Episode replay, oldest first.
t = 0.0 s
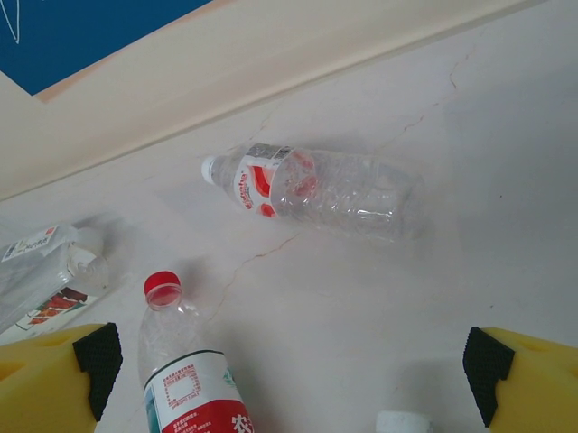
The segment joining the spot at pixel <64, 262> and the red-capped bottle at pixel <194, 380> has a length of 8.4 inches.
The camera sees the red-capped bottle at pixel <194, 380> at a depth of 9.2 inches.
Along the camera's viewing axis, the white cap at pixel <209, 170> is 14.6 inches out.
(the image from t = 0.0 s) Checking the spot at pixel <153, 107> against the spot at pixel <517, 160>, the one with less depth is the spot at pixel <517, 160>.
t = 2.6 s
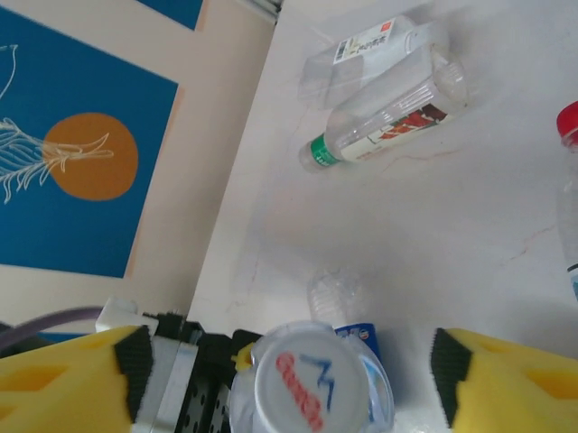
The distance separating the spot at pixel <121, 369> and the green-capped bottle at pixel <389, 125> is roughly 12.0 inches.
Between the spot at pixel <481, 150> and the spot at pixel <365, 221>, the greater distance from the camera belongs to the spot at pixel <365, 221>.
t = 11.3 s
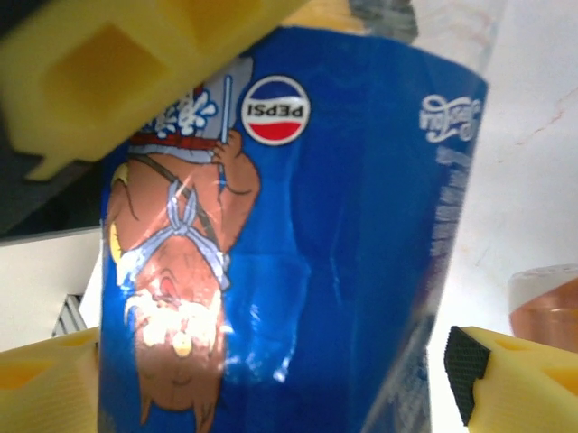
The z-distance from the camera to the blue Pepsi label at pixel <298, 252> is 1.9 inches.
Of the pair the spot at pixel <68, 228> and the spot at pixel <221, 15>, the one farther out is the spot at pixel <68, 228>.
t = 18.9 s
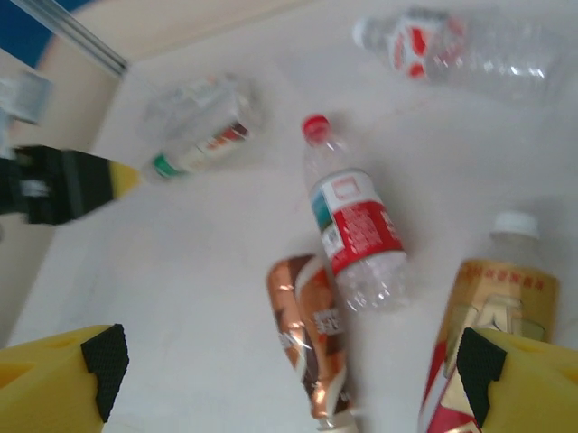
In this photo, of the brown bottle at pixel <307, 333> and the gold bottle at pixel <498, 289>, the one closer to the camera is the gold bottle.
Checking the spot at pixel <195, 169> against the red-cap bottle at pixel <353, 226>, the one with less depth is the red-cap bottle at pixel <353, 226>.
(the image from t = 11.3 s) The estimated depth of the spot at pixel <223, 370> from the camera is 2.0 inches.
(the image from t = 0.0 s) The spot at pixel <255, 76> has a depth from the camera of 18.8 inches.
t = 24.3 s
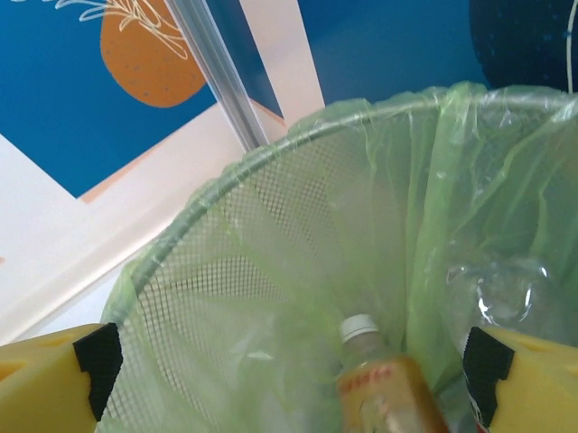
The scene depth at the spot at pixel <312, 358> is 10.5 inches.
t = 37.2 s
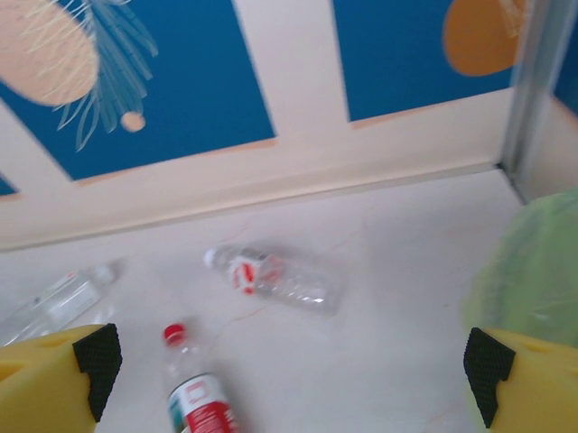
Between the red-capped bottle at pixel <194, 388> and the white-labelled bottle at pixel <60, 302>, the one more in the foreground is the red-capped bottle.
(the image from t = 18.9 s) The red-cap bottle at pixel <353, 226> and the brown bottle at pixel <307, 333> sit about 4.0 inches from each other.
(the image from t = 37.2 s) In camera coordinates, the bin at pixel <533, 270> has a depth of 8.2 inches.
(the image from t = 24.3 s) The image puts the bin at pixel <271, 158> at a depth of 7.3 inches.
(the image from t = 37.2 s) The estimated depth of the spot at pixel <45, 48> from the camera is 20.0 inches.
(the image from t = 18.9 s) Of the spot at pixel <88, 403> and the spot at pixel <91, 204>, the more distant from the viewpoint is the spot at pixel <91, 204>.
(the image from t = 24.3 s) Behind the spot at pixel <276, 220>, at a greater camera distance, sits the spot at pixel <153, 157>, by 13.2 inches.
